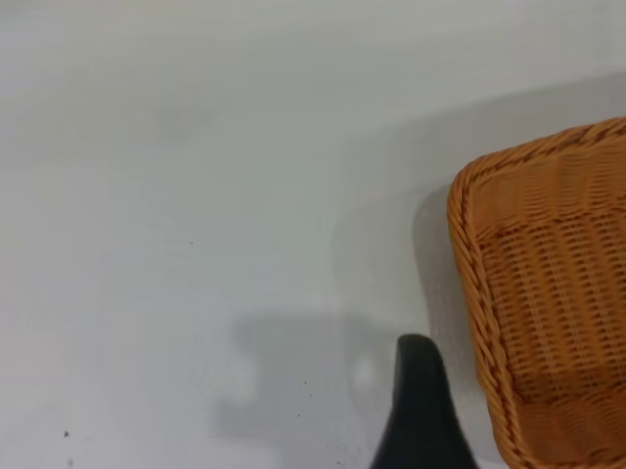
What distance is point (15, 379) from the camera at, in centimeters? Roughly 43.2 cm from the viewpoint.
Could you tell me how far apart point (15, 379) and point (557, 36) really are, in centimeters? I'd say 48.6 cm.
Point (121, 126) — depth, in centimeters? Roughly 46.8 cm from the viewpoint.
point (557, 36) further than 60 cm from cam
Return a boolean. False
